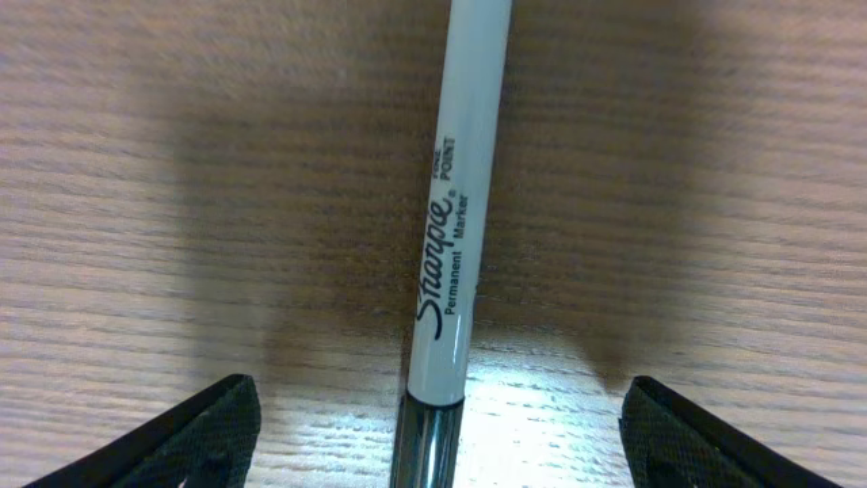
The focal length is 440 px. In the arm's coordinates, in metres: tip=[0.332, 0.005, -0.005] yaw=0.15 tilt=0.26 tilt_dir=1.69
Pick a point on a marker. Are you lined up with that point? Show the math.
Marker: at (431, 405)
Spot straight below the gripper: (432, 400)
Error right in the picture: about 0.000 m
Error up in the picture: about 0.001 m
Picture right, in the arm's axes = (cos(yaw), sin(yaw)) = (cos(0.15), sin(0.15)) = (0.989, 0.149)
Picture up, in the arm's axes = (-sin(yaw), cos(yaw)) = (-0.149, 0.989)
Move = error right * picture right + error up * picture up = 0.000 * (0.989, 0.149) + 0.001 * (-0.149, 0.989) = (0.000, 0.001) m
Goal = tip + move = (0.332, 0.005) + (0.000, 0.001) = (0.332, 0.006) m
Distance to move = sqrt(0.000^2 + 0.001^2) = 0.001 m
Lined up (within 0.02 m)? 0.001 < 0.02, so yes
